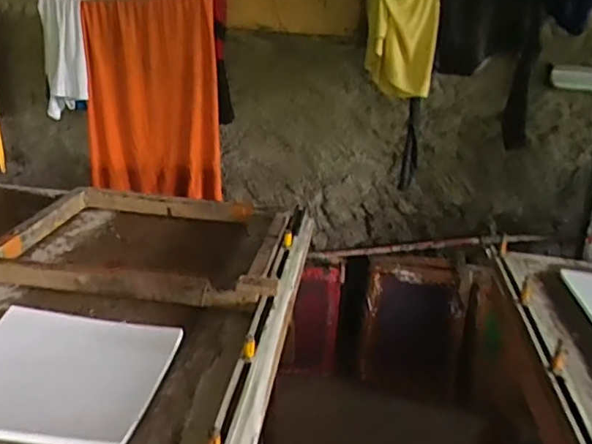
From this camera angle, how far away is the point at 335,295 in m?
2.137

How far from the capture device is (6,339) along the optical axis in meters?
0.775

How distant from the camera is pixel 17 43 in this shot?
2080 mm

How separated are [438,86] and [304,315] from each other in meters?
0.965

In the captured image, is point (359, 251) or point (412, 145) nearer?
point (412, 145)

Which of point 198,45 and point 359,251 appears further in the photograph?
point 359,251

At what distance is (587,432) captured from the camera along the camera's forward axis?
800 mm

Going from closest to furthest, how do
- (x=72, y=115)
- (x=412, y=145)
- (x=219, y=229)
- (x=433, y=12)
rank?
(x=219, y=229) < (x=433, y=12) < (x=412, y=145) < (x=72, y=115)

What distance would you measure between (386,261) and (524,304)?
1122 millimetres

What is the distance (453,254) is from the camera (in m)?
2.214

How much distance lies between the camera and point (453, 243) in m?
2.214

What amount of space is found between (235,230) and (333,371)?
108.0 cm

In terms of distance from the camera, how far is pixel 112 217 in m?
1.300

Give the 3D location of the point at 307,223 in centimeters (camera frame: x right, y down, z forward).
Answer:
(2.6, 0.3, 130.3)

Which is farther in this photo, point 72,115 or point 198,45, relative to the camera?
point 72,115

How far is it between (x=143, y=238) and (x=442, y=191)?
1304 mm

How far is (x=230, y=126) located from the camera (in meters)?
2.119

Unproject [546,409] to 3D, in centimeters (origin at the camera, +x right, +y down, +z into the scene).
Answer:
(38.0, 28.5, 89.8)

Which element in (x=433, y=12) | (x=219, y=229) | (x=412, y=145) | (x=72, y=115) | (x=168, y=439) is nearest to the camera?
(x=168, y=439)

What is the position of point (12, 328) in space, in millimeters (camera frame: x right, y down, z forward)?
(-384, 143, 785)

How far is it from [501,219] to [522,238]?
0.140 meters

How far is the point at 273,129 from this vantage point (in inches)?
83.83

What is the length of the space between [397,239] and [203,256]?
1.193 metres
